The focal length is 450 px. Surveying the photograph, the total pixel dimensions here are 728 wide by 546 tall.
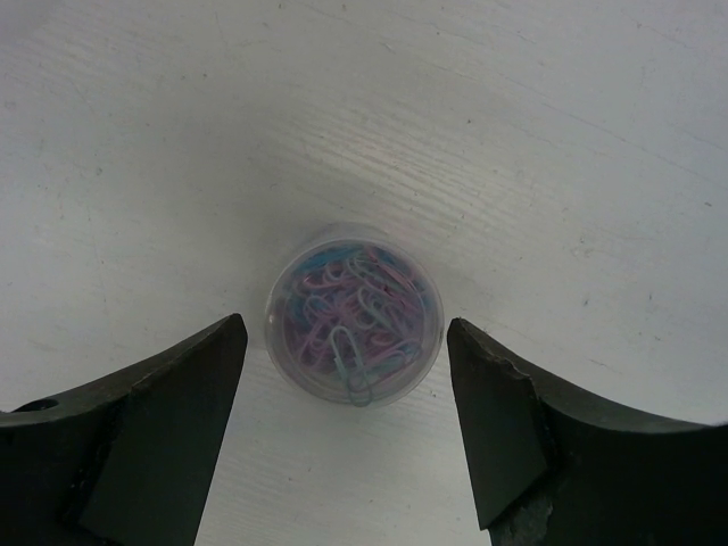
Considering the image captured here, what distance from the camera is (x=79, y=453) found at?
0.211ft

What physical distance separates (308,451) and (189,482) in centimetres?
11.2

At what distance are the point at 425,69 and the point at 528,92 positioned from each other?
4.4cm

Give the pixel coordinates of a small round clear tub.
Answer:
(355, 313)

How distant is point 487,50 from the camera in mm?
182

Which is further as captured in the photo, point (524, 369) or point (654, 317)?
point (654, 317)

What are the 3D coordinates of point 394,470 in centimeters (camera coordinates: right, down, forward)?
(1.4, 9.2, 21.5)

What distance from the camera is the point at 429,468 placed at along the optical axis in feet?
0.71

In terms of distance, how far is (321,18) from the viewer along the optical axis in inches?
6.92

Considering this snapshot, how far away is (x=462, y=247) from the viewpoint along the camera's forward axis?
7.73 inches

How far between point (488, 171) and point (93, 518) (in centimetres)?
17.6

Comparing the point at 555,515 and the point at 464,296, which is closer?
the point at 555,515

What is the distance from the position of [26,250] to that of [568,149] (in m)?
0.23

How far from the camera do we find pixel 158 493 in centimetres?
8.9

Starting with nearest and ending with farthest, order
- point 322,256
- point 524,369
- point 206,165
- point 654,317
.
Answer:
point 524,369 < point 322,256 < point 206,165 < point 654,317

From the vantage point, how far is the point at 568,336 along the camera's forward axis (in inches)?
8.15

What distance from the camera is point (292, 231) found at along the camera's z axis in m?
0.19

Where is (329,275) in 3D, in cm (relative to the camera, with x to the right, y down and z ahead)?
(-1.2, -0.1, 15.3)
